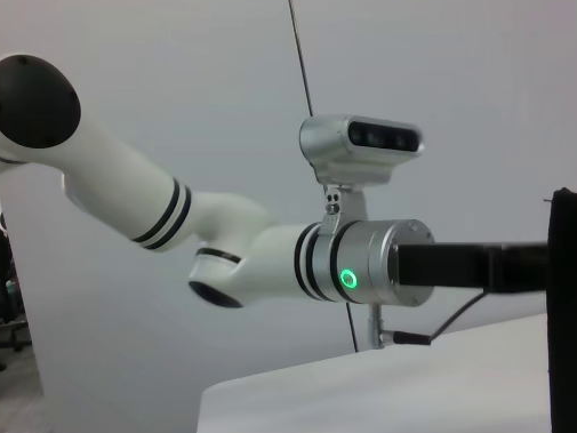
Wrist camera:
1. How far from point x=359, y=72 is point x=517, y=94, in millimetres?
193 mm
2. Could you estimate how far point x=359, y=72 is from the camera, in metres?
0.828 m
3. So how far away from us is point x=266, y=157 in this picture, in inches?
32.7 in
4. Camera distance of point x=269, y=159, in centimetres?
83.2 cm
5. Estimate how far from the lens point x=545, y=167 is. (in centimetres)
84.8 cm
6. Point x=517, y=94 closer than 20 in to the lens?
no
